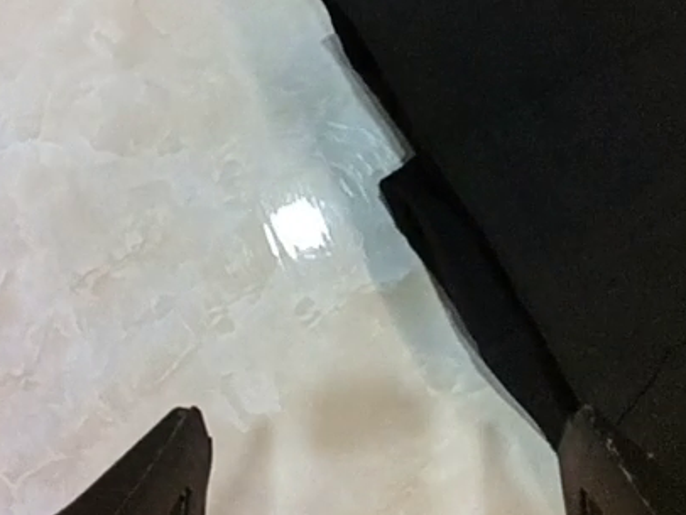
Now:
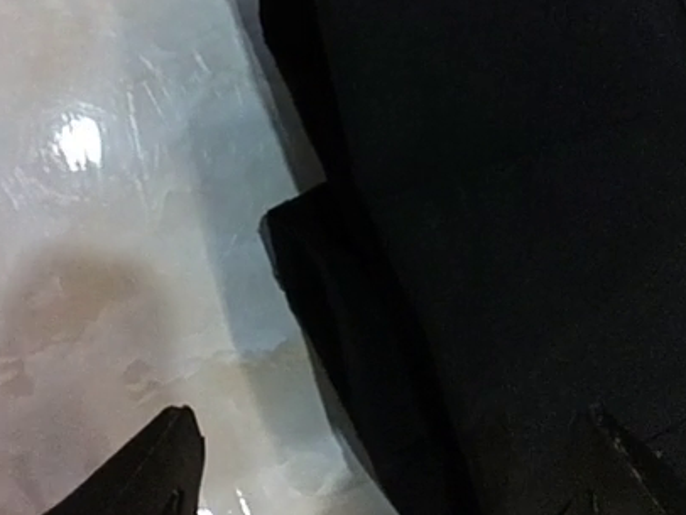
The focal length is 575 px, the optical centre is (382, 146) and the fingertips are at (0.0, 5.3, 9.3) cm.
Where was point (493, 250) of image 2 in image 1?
[529, 168]
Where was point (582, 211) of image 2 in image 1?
[604, 128]
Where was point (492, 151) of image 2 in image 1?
[514, 98]
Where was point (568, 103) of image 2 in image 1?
[575, 50]
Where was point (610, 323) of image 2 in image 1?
[654, 214]
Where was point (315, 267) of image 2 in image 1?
[417, 211]
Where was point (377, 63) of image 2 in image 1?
[411, 59]
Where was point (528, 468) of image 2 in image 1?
[601, 342]
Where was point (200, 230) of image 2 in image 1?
[336, 203]
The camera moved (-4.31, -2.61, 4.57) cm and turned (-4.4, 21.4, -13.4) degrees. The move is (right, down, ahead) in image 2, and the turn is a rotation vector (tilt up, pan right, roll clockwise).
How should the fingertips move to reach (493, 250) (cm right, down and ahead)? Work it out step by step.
In image 1: (529, 168)
Lens distortion: small
Corrected for the turn = (529, 168) rotated by (4.4, -21.4, 13.4) degrees = (309, 131)
Shift in x = 309 - 493 = -184 px
Pixels from centre = 309 - 382 = -73 px
Depth = (focal length · move right - pixels from centre · move ahead) / shift = (575 · (-4.31) - (-73) · 4.57) / (-184) = (-2478.25 - (-333.61)) / (-184) = -2144.64 / (-184) = 11.7 cm
Right of the camera = (x - centre x) · depth / focal length = (493 - 382) · 11.7 / 575 = 2.3 cm
Down from the camera = (y - centre y) · depth / focal length = (250 - 146) · 11.7 / 575 = 2.1 cm
Offset = (right, down, depth) - fingertips = (2.3, 2.1, 11.7) - (0.0, 5.3, 9.3) = (2.3, -3.2, 2.4) cm
Is that point where the fingertips would close? no
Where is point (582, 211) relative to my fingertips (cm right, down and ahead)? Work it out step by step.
In image 1: (604, 128)
Lens distortion: small
Corrected for the turn = (604, 128) rotated by (4.4, -21.4, 13.4) degrees = (384, 111)
Shift in x = 384 - 582 = -198 px
Pixels from centre = 384 - 382 = 2 px
Depth = (focal length · move right - pixels from centre · move ahead) / shift = (575 · (-4.31) - 2 · 4.57) / (-198) = (-2478.25 - 9.14) / (-198) = -2487.39 / (-198) = 12.6 cm
Right of the camera ≈ 4.6 cm
Down from the camera ≈ 1.5 cm
Offset = (right, down, depth) - fingertips = (4.6, 1.5, 12.6) - (0.0, 5.3, 9.3) = (4.6, -3.8, 3.3) cm
Is that point where the fingertips would close? no
